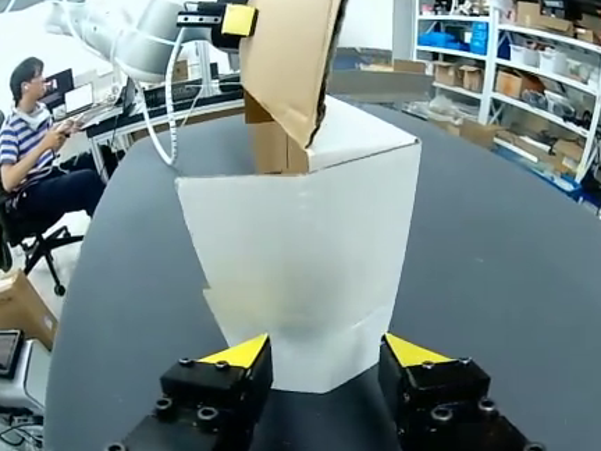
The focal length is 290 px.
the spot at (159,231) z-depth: 11.4 in
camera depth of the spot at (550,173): 63.8 in
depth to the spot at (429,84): 81.8 in
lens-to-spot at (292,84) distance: 3.5 in
